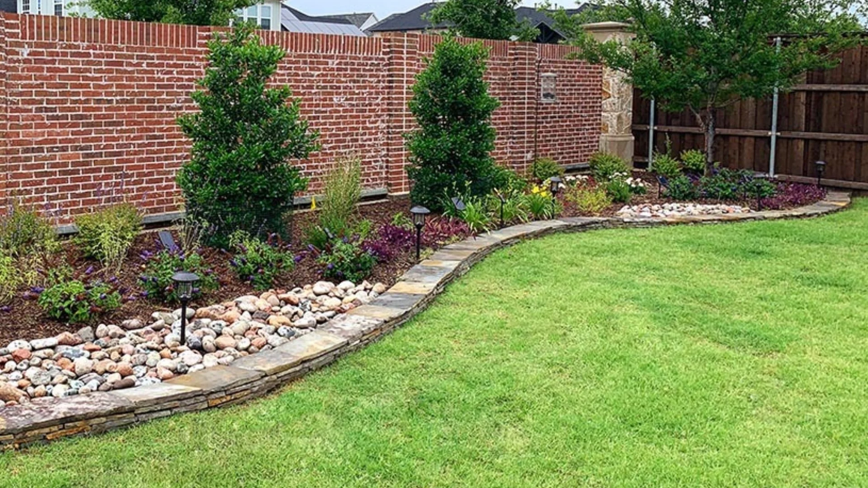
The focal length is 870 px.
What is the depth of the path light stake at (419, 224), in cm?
623.0
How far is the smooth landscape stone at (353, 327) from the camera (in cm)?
474.6
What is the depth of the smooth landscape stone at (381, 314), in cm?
502.3
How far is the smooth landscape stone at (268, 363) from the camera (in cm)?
414.5
